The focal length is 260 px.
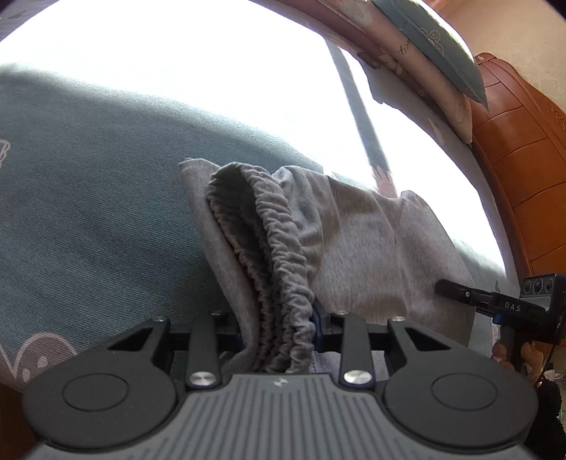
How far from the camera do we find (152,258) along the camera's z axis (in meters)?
0.151

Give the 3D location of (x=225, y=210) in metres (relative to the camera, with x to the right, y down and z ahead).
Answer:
(-0.025, -0.013, 0.118)

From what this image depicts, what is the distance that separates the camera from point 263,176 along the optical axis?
12.1 cm

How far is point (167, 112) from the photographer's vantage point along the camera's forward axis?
195 millimetres

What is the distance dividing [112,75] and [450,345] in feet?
1.012

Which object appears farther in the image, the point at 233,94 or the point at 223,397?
the point at 233,94

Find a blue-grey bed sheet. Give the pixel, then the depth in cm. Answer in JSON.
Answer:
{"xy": [88, 212], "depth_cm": 13.6}

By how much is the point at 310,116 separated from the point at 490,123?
1297 millimetres

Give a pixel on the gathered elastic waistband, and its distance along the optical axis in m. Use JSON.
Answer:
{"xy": [279, 255], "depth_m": 0.113}

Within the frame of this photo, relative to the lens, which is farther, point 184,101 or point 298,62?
point 298,62

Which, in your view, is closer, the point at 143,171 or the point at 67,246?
the point at 67,246

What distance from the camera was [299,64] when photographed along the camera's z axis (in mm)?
366

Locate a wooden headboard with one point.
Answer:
[523, 170]

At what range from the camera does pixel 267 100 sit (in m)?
0.272

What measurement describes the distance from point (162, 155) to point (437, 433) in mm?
214

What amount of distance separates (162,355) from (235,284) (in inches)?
1.74

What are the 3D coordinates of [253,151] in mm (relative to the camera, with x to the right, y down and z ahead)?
(-23, -79, 227)

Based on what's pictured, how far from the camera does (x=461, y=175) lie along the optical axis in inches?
24.88

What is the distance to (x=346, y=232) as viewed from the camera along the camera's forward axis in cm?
19.2

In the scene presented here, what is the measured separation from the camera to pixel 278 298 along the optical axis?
0.361ft
